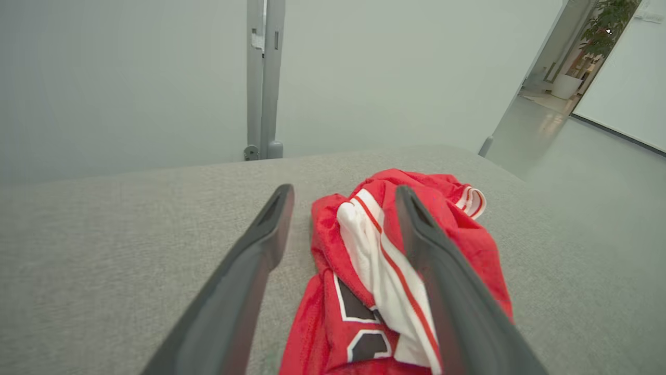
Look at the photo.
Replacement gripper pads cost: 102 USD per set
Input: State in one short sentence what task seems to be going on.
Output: The gripper seems to be about to pick up or handle a crumpled piece of clothing.
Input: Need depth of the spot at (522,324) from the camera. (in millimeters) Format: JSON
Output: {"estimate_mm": 217}
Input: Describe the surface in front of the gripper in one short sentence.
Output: It is a plain grey, finely speckled surface with pale panels behind it.
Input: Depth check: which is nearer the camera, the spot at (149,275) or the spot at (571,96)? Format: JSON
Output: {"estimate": "spot at (149,275)"}
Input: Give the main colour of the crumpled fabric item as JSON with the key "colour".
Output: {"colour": "red"}
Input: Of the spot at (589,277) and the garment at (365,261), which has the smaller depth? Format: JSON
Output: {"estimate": "garment at (365,261)"}
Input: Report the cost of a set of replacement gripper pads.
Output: 102 USD per set
